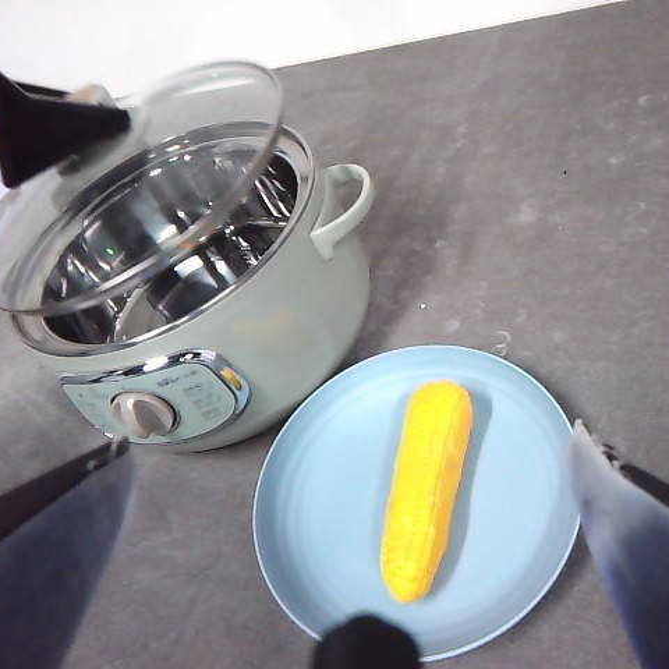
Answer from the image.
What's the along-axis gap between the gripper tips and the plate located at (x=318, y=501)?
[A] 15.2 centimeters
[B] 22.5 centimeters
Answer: B
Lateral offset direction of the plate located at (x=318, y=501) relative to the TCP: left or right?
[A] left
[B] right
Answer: A
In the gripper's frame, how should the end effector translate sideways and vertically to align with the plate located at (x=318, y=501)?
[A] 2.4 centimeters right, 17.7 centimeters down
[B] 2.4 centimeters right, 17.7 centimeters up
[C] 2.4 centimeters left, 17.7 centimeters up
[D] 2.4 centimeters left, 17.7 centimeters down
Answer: D
